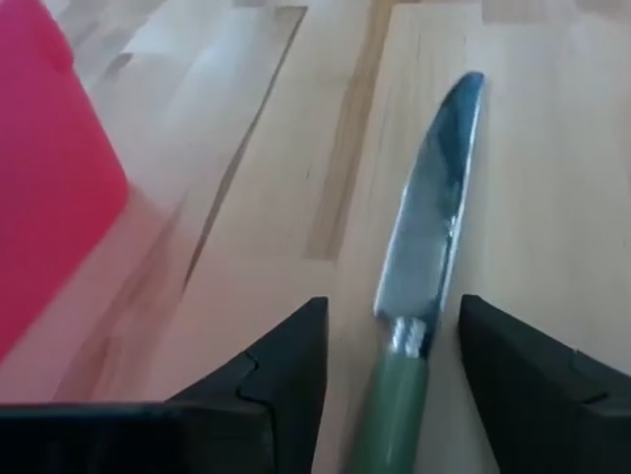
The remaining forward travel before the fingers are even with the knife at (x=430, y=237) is 1.0 cm.
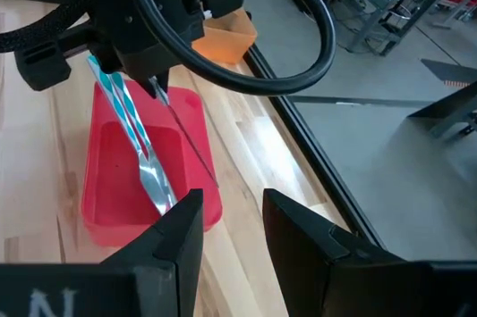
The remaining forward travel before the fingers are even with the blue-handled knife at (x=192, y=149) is 25.4 cm.
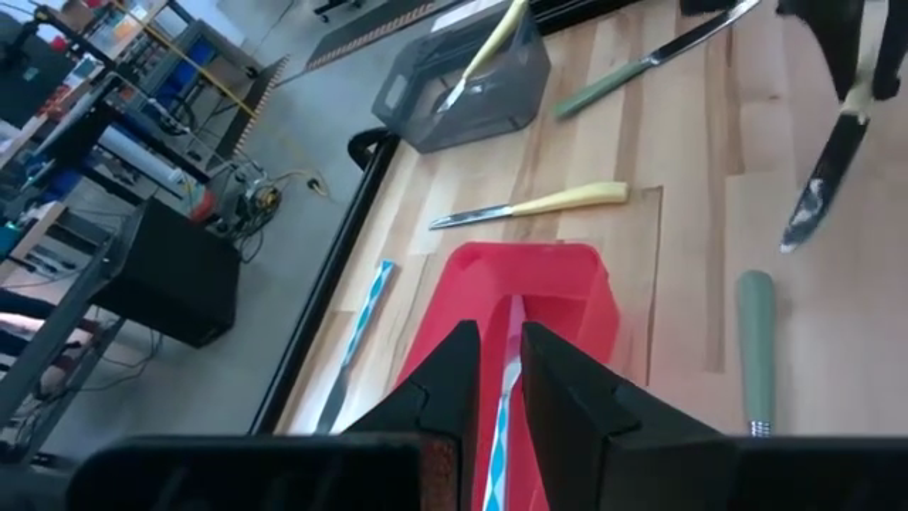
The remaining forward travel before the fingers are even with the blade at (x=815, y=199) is 18.4 cm.
